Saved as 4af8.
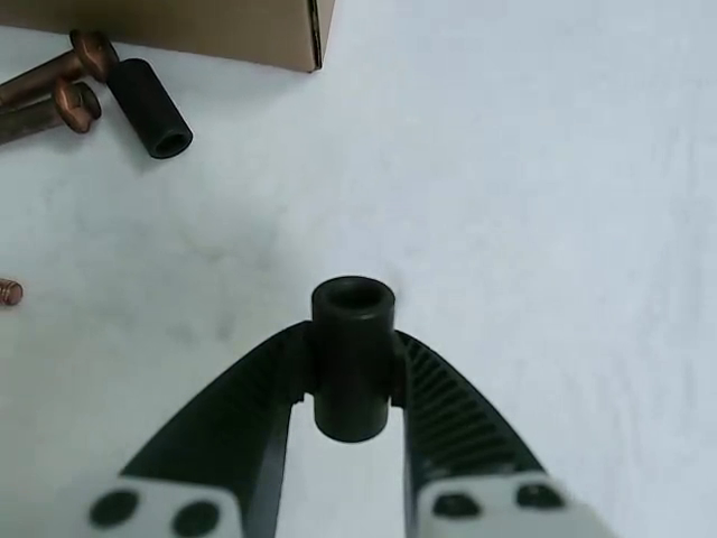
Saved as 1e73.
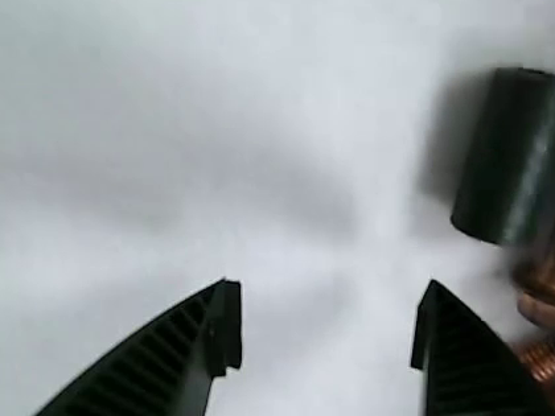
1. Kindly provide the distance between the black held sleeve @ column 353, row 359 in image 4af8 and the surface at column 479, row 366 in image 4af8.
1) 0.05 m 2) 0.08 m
2
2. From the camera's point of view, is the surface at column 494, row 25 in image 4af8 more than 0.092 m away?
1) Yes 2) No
1
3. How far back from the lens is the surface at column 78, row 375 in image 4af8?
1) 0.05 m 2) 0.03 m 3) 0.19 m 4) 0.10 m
3
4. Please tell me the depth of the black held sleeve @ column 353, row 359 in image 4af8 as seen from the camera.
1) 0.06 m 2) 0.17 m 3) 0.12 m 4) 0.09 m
3
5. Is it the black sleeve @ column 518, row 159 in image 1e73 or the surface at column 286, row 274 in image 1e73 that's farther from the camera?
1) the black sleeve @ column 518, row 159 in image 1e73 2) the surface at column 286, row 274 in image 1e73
2
